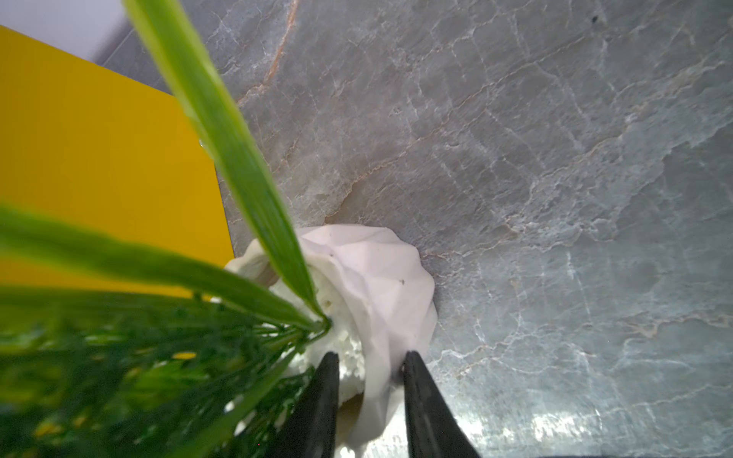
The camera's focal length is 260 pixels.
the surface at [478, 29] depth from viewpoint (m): 0.142
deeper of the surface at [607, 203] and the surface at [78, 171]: surface at [78, 171]
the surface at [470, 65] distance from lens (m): 0.144
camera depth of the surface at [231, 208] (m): 0.219
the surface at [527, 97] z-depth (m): 0.133
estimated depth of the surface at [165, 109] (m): 0.204
